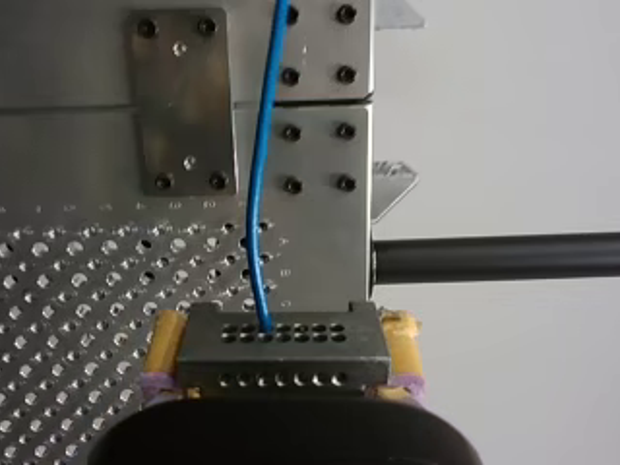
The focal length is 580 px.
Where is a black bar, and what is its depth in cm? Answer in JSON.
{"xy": [615, 254], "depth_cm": 36.9}
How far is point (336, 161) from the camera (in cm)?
32.0
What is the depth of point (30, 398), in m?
0.365
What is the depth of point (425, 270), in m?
0.365
